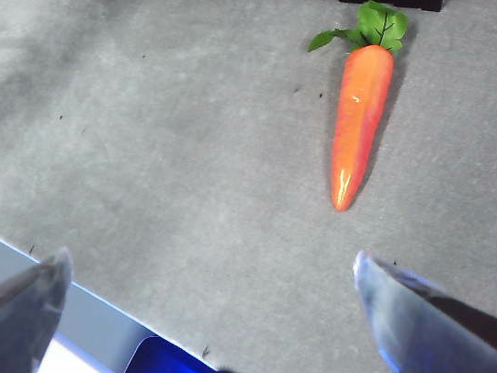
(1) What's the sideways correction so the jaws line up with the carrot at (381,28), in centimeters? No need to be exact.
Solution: 14 right
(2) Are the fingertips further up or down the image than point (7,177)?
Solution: down
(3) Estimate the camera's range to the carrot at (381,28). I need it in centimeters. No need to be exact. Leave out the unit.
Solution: 35
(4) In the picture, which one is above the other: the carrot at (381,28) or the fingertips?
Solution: the carrot at (381,28)
